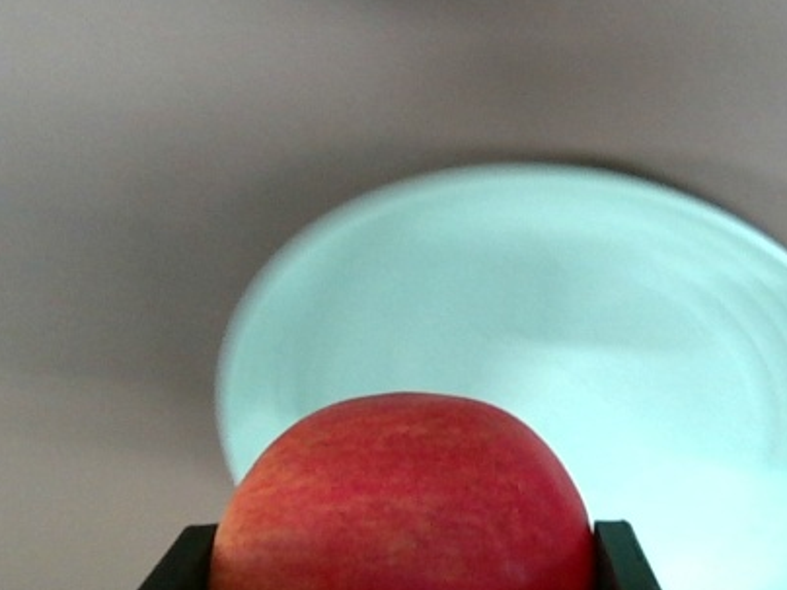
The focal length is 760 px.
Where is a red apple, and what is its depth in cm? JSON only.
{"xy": [402, 575], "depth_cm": 12.6}
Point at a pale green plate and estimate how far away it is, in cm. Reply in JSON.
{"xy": [671, 331], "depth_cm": 23.7}
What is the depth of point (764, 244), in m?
0.21
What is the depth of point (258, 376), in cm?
26.2
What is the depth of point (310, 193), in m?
0.24
